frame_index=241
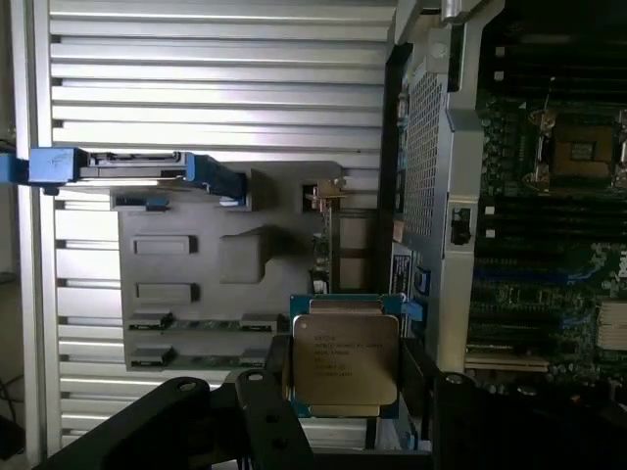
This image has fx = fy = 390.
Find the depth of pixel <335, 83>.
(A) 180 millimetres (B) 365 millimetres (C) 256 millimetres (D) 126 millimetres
(B) 365 millimetres

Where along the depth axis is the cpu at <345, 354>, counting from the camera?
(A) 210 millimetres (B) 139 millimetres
(B) 139 millimetres

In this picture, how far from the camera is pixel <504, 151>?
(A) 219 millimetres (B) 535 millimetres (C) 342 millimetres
(C) 342 millimetres

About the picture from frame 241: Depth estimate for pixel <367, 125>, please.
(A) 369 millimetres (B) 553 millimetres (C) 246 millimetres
(A) 369 millimetres

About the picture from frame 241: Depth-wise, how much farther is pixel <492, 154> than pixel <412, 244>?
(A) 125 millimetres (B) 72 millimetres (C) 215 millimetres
(B) 72 millimetres

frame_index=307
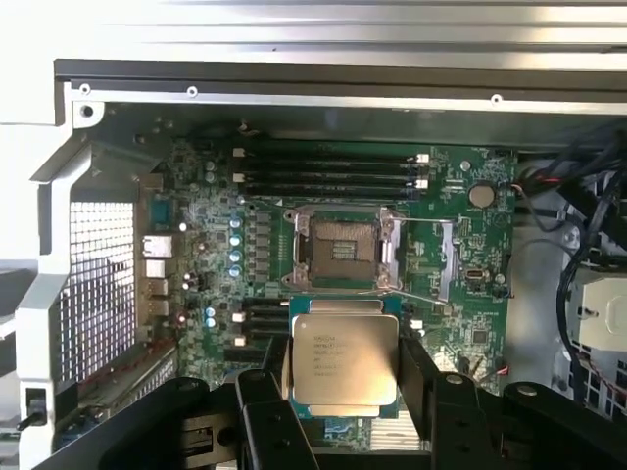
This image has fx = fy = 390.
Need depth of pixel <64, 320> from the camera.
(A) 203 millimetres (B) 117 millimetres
(A) 203 millimetres

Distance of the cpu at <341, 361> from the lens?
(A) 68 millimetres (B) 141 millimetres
(B) 141 millimetres

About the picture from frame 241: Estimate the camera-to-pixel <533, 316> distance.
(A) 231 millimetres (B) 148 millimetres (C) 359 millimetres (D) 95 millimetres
(C) 359 millimetres

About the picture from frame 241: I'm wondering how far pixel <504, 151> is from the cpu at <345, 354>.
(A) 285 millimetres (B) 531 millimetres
(A) 285 millimetres

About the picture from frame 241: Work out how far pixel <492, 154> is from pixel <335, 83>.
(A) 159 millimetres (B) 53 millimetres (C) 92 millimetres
(A) 159 millimetres

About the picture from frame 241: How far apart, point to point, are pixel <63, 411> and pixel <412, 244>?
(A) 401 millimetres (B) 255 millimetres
(A) 401 millimetres

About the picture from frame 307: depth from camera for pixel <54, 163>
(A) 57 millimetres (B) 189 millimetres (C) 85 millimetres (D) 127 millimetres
(B) 189 millimetres

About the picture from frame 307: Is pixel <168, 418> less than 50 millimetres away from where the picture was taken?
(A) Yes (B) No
(B) No

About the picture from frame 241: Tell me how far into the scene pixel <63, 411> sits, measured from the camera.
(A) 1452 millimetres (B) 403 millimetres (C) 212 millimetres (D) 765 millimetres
(B) 403 millimetres

